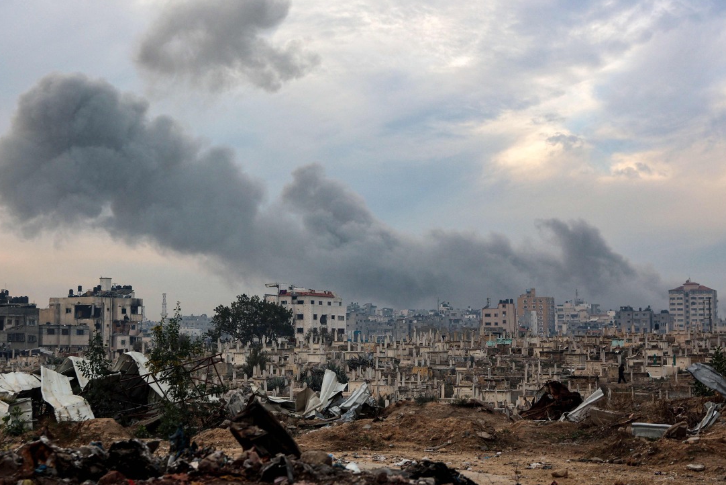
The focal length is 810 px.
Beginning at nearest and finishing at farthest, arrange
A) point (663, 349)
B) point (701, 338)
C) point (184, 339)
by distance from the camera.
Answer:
point (184, 339) → point (663, 349) → point (701, 338)

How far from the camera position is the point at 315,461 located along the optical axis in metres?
9.17

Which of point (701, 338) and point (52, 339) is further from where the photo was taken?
point (52, 339)

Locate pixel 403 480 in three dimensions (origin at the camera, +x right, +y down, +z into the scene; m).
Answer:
(0.41, 2.39, 8.20)

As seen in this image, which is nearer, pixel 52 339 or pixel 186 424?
pixel 186 424

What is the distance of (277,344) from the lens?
69.4 m

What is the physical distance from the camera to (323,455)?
939 centimetres

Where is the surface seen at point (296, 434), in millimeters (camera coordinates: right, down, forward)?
(-1313, 3781, 16026)

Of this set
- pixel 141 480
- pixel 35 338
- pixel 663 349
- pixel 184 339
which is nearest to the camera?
pixel 141 480

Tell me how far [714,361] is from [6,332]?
68.5 metres

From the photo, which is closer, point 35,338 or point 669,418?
point 669,418

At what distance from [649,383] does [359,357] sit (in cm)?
2742

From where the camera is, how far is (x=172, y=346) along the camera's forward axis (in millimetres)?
17149

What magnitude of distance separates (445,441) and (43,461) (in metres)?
8.07

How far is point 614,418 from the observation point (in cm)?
1638

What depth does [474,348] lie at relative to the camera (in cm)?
6071

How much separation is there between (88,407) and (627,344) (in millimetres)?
48320

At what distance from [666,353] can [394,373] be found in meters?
16.5

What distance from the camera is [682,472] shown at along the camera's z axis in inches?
458

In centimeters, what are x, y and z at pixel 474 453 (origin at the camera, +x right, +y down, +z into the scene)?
(192, 364, 1409)

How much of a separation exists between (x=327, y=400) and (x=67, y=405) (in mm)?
5834

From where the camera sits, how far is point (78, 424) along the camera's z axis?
14896 mm

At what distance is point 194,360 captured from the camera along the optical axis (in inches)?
669
